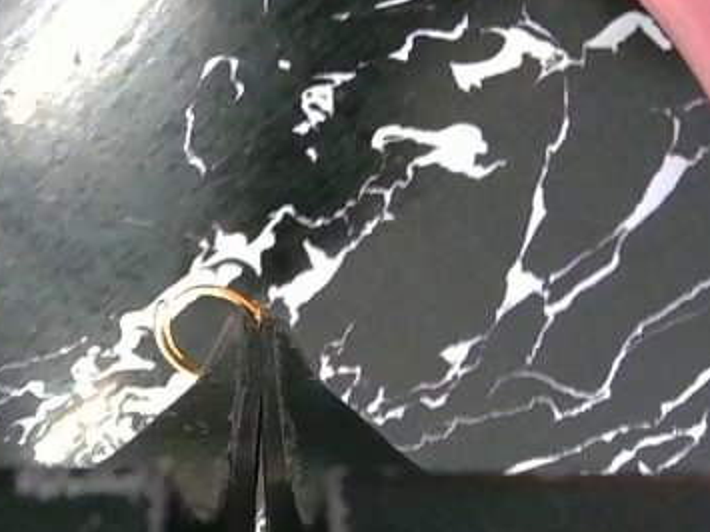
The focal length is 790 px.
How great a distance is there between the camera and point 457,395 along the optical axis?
0.582 feet

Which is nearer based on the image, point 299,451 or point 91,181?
point 299,451

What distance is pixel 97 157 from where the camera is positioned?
0.461 feet

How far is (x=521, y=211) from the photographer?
152mm

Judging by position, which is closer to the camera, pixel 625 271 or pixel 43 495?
pixel 43 495

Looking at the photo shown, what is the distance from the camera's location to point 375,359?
0.559 feet

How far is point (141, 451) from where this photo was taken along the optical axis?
0.272 ft

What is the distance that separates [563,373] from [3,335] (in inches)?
4.75

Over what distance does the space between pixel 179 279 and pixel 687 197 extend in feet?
0.32

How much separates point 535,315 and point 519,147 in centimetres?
3.9

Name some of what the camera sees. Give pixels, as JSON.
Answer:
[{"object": "thin gold wire hoop", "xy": [187, 325]}]

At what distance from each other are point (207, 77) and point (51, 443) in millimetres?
99

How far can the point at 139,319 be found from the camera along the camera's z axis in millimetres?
161

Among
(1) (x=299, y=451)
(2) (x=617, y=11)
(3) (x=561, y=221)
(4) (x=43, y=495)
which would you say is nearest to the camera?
(4) (x=43, y=495)

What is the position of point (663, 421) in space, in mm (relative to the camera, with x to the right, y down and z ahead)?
(68, 34, 184)

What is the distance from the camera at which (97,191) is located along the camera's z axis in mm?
144

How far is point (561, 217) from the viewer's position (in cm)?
15.3

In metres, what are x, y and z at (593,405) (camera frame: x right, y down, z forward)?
(0.052, 0.030, 0.181)
